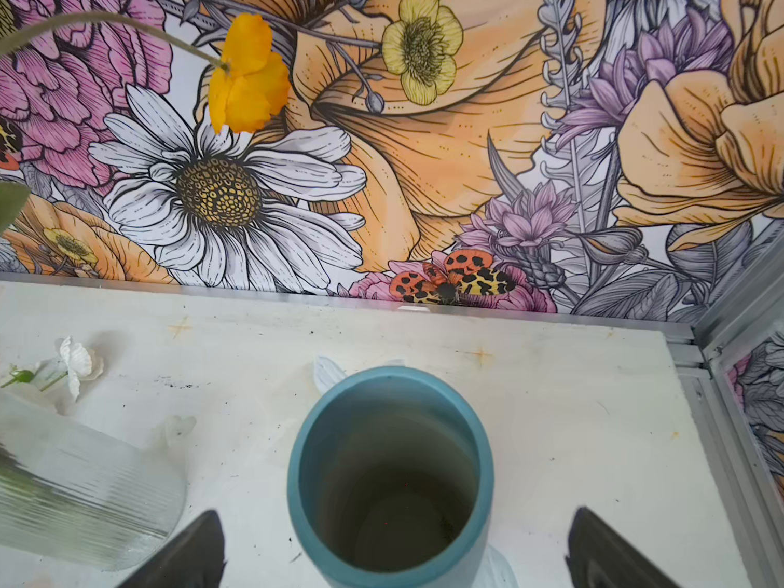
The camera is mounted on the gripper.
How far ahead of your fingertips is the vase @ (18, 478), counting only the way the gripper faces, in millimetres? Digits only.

90

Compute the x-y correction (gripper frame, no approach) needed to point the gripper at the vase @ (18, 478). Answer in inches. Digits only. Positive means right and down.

-8.8, 3.2

